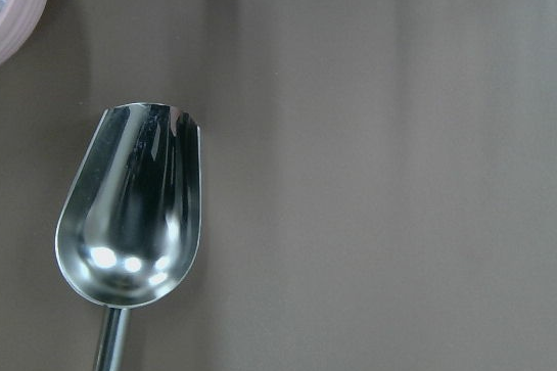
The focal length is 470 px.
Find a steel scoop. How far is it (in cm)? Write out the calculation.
Pixel: (129, 227)
Edges: (56, 233), (181, 280)
Span in the image = √((181 - 56)² + (280 - 233)²) = 134 px
Physical span ≈ 9.1 cm
Distance from the camera = focal length · physical span / span in the image = 470 · 9.1 / 134 = 31.9 cm
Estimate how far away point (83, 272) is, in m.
0.323
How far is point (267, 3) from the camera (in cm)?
36.4
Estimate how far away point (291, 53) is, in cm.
36.7
